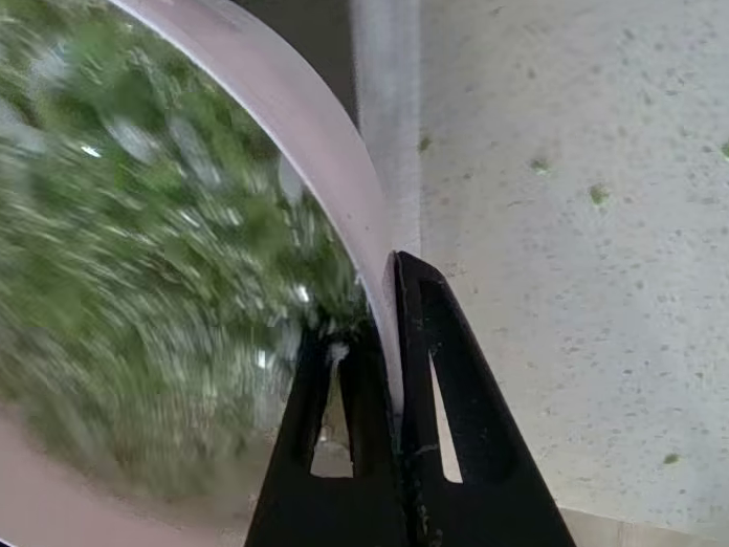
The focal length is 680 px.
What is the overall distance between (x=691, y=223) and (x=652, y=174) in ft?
0.10

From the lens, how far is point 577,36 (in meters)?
0.31

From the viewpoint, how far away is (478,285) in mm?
390

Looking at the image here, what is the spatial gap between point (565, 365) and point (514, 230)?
89 millimetres

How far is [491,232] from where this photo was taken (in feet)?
1.22

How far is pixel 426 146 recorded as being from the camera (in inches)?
14.28

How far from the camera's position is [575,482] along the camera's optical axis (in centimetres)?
43.1

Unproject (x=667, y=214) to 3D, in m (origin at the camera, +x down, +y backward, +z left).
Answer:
(-0.028, -0.332, -0.145)

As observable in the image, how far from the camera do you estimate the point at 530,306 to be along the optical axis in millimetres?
384

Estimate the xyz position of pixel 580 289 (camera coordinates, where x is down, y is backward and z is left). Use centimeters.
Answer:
(0.9, -36.8, -11.6)

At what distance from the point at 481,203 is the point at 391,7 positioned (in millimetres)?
110

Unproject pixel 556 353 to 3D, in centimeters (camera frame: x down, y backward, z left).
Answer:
(4.7, -39.3, -11.0)

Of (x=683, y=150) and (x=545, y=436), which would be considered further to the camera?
(x=545, y=436)

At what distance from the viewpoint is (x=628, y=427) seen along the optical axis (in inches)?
15.74

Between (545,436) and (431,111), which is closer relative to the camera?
(431,111)

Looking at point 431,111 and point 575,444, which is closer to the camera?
point 431,111

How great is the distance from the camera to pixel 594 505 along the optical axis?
1.415ft

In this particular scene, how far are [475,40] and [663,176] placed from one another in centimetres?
11.0

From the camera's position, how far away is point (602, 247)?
35.2 cm

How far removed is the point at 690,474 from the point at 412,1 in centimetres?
30.6
